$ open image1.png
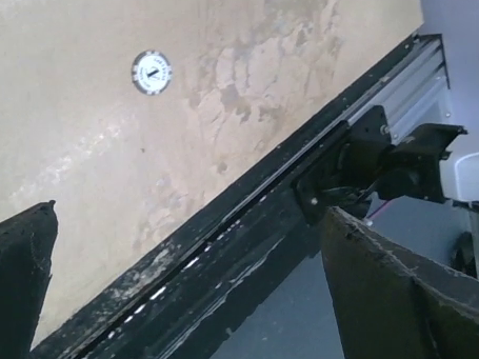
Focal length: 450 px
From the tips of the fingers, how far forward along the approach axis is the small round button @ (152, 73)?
around 24.2 centimetres
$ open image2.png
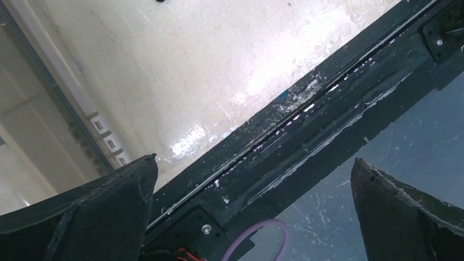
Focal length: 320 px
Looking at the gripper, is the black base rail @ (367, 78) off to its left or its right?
right
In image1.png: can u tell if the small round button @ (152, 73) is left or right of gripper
left
